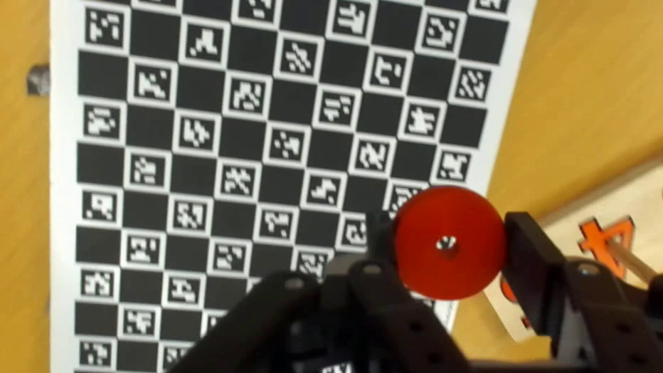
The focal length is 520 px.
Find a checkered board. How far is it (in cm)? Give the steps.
Pixel: (287, 47)
Edge pixels: (50, 170), (491, 170)
Apparent span = 491 - 50 = 441 px
True span: about 20.1 cm
Depth = focal length * true span / apparent span = 520 * 20.1 / 441 = 23.7 cm
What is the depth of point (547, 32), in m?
0.24
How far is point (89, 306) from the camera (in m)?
0.25
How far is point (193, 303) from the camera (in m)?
0.26
